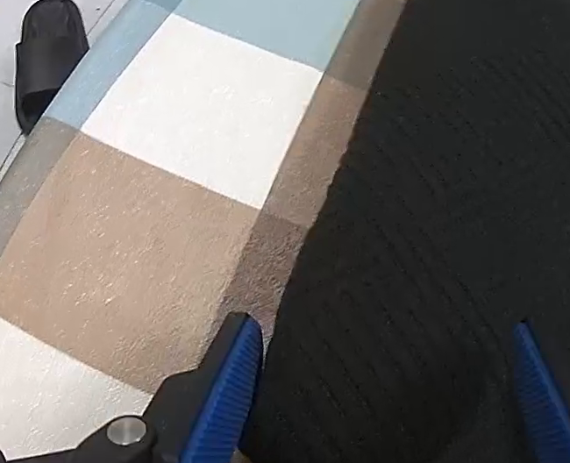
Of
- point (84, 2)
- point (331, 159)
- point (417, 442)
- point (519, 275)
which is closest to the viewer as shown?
point (417, 442)

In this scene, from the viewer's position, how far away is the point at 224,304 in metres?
0.158

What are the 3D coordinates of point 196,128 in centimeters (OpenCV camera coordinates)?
(-3.1, -3.5, 18.4)

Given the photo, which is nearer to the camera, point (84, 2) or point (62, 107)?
point (62, 107)

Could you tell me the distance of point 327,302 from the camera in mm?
141

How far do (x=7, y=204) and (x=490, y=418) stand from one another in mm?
156

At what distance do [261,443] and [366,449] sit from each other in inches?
1.01

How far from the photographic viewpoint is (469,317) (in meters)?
0.143

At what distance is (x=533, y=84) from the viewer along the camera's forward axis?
19.2cm

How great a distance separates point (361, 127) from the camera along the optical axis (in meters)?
0.174

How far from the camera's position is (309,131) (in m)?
0.193

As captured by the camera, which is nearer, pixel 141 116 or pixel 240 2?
pixel 141 116

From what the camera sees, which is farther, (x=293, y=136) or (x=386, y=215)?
(x=293, y=136)

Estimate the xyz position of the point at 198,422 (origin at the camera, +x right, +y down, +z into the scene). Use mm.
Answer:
(-15, 32, 87)

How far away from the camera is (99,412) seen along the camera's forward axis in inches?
5.35

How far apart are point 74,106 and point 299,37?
96mm

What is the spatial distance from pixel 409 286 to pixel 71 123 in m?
0.124

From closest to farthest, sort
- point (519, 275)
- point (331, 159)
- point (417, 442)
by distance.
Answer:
1. point (417, 442)
2. point (519, 275)
3. point (331, 159)

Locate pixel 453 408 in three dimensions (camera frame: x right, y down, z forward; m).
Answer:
(0.042, 0.047, 0.131)

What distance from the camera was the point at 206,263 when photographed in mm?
162

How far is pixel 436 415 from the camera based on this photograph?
13.0 cm

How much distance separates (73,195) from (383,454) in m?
0.119

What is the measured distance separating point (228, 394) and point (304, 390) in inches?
1.27
